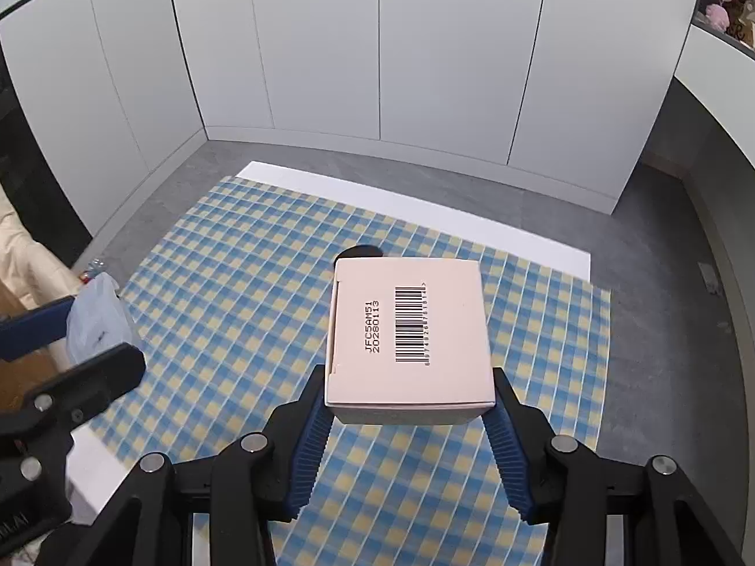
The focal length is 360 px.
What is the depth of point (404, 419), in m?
0.113
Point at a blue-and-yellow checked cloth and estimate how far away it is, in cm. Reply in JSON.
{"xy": [407, 538], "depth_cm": 23.8}
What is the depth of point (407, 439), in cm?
29.1
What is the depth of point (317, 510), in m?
0.249
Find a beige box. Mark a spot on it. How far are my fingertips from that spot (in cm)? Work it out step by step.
Where the fingertips would meet: at (406, 382), depth: about 12.9 cm
Beige box: at (407, 351), depth: about 10.3 cm
Ahead = object depth - fingertip depth = 10.3 - 12.9 = -2.6 cm
Right of the fingertips: about 0.0 cm
Down from the fingertips: about -1.7 cm
Distance = sqrt(ahead^2 + right^2 + down^2) = sqrt((-2.6)^2 + 0.0^2 + (-1.7)^2) = 3.1 cm
